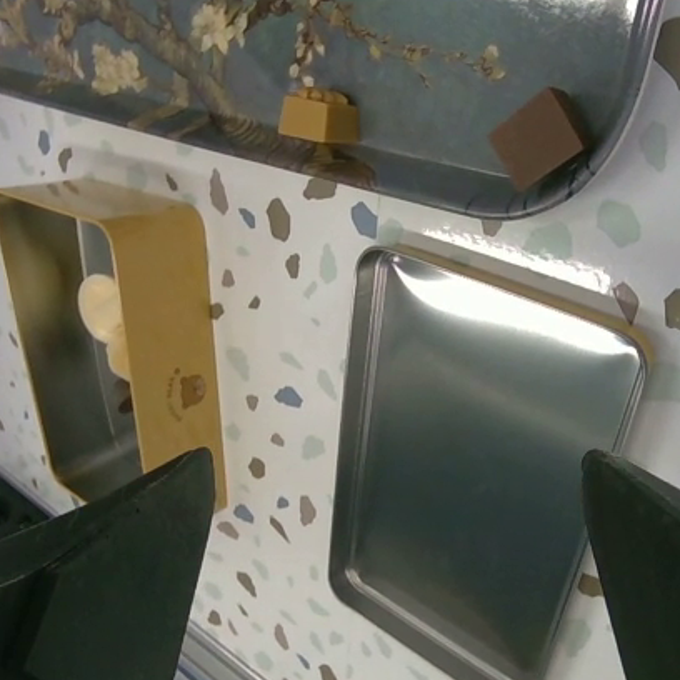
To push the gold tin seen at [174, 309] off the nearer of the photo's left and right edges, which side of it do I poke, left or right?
right
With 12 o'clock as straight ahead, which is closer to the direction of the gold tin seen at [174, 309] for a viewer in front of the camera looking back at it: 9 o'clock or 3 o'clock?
3 o'clock
